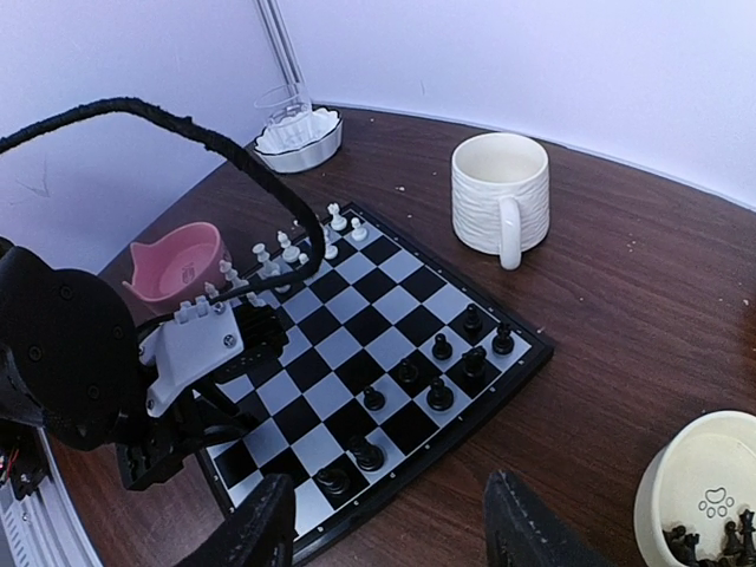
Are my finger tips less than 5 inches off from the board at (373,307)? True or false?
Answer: False.
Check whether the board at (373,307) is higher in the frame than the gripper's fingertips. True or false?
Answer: True.
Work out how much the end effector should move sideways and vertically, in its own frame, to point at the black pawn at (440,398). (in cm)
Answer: 3.7 right, then 9.8 down
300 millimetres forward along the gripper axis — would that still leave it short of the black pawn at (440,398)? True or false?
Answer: False.
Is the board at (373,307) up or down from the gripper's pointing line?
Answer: down
